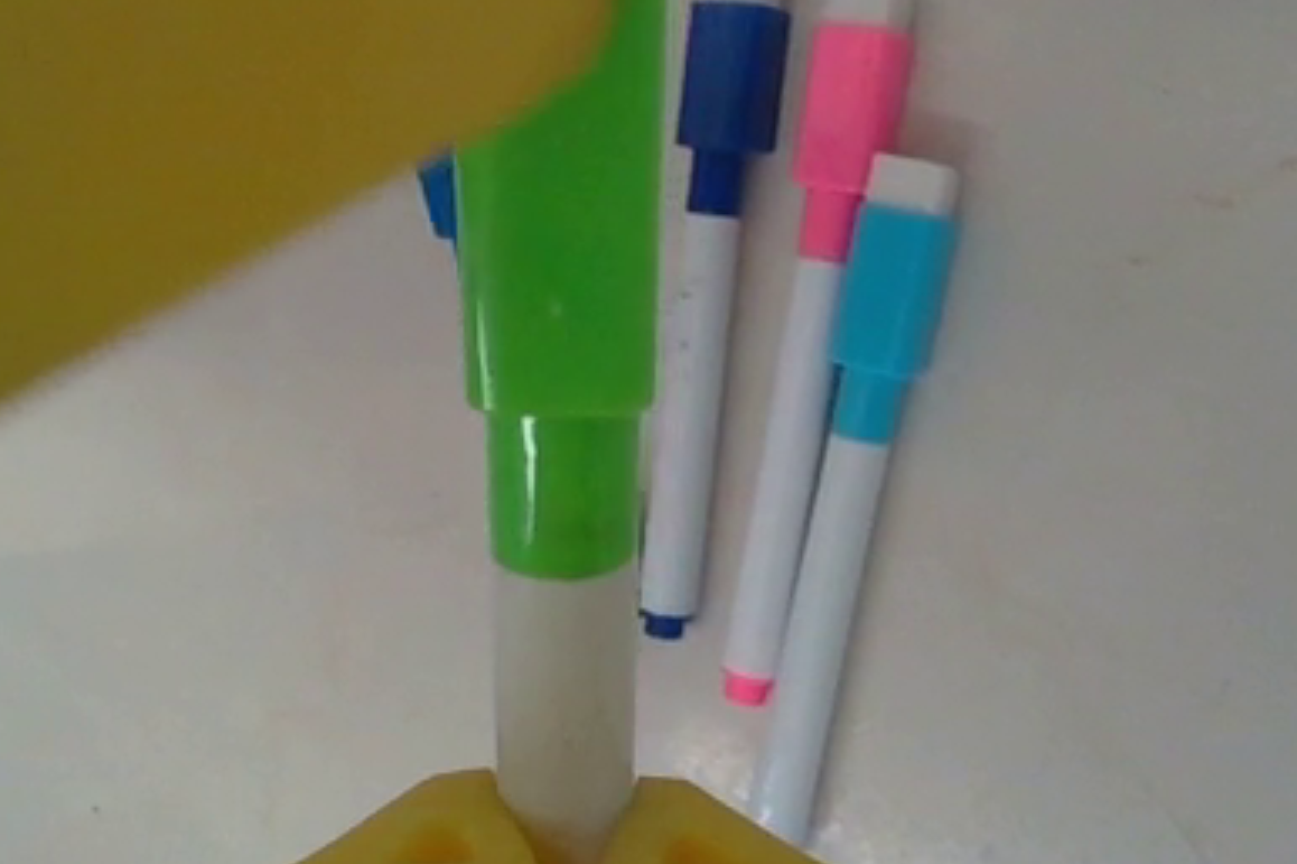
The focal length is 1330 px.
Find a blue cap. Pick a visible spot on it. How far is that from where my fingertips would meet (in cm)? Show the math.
Where the fingertips would meet: at (576, 855), depth ~ 9.4 cm
Blue cap: at (895, 280), depth ~ 19.1 cm
Ahead = object depth - fingertip depth = 19.1 - 9.4 = 9.7 cm
Right of the fingertips ~ 4.7 cm
Down from the fingertips ~ -4.8 cm
Straight-line distance = sqrt(ahead**2 + right**2 + down**2) = sqrt(9.7**2 + 4.7**2 + (-4.8)**2) = 11.8 cm
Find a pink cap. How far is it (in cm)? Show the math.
Pixel: (858, 72)
Edge pixels: (805, 115), (899, 127)
Apparent size = sqrt((899 - 805)**2 + (127 - 115)**2) = 95 px
Physical size ~ 1.4 cm
Depth = focal length * physical size / apparent size = 1330 * 1.4 / 95 = 19.6 cm
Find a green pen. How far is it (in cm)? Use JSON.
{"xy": [559, 196], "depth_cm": 6.6}
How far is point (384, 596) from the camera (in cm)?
27.1
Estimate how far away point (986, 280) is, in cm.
19.3
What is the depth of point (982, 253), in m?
0.193
